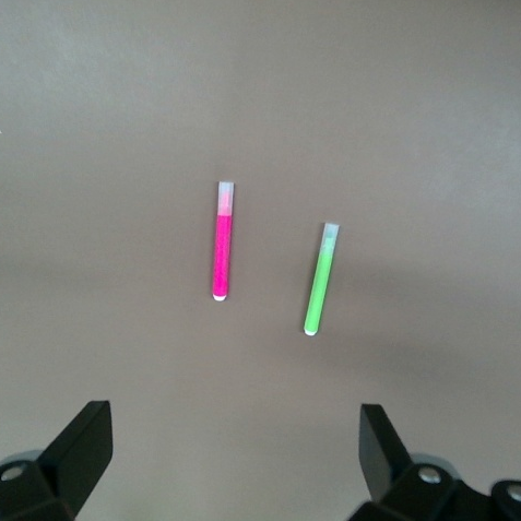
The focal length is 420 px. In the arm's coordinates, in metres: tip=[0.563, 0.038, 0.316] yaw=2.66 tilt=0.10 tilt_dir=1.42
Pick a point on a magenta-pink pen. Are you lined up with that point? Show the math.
Magenta-pink pen: at (223, 240)
Spot straight below the gripper: (245, 253)
Error right in the picture: about -0.023 m
Error up in the picture: about 0.016 m
Picture right, in the arm's axes = (cos(yaw), sin(yaw)) = (cos(2.66), sin(2.66)) = (-0.886, 0.463)
Picture up, in the arm's axes = (-sin(yaw), cos(yaw)) = (-0.463, -0.886)
Move = error right * picture right + error up * picture up = -0.023 * (-0.886, 0.463) + 0.016 * (-0.463, -0.886) = (0.013, -0.025) m
Goal = tip + move = (0.563, 0.038) + (0.013, -0.025) = (0.576, 0.013) m
Distance to move = sqrt(0.013^2 + (-0.025)^2) = 0.028 m
Lined up (within 0.02 m)? 0.028 >= 0.02, so no
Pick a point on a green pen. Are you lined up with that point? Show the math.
Green pen: at (321, 280)
Spot straight below the gripper: (245, 253)
Error right in the picture: about 0.085 m
Error up in the picture: about -0.030 m
Picture right, in the arm's axes = (cos(yaw), sin(yaw)) = (cos(2.66), sin(2.66)) = (-0.886, 0.463)
Picture up, in the arm's axes = (-sin(yaw), cos(yaw)) = (-0.463, -0.886)
Move = error right * picture right + error up * picture up = 0.085 * (-0.886, 0.463) + (-0.030) * (-0.463, -0.886) = (-0.061, 0.066) m
Goal = tip + move = (0.563, 0.038) + (-0.061, 0.066) = (0.502, 0.104) m
Distance to move = sqrt((-0.061)^2 + 0.066^2) = 0.090 m
Lined up (within 0.02 m)? 0.090 >= 0.02, so no
